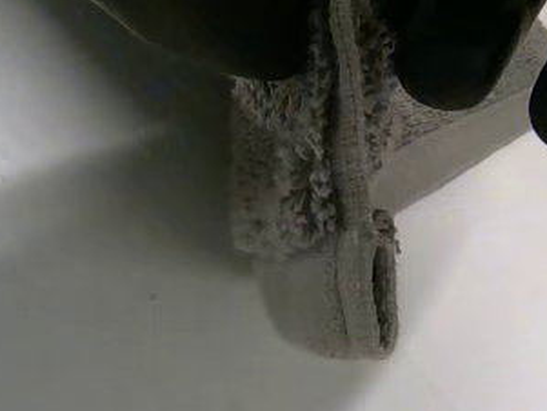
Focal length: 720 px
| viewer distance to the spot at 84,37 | 215 millimetres. |
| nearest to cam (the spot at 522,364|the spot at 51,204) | The spot at 51,204. |
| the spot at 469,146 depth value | 289 millimetres. |
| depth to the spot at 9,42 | 199 millimetres. |
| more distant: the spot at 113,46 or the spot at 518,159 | The spot at 518,159. |
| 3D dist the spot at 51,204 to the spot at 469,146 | 176 millimetres. |
